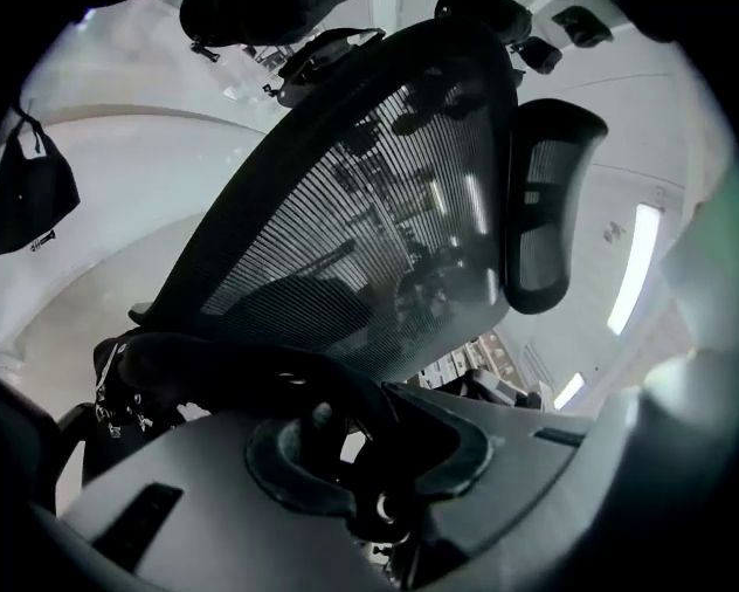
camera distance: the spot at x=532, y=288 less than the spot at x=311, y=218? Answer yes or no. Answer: no
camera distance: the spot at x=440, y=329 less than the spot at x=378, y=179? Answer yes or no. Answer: no
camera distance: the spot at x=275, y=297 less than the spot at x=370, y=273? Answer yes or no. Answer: yes
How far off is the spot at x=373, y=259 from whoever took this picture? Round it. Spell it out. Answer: eighteen centimetres
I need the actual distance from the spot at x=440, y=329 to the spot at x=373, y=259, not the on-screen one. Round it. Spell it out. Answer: twenty-one centimetres
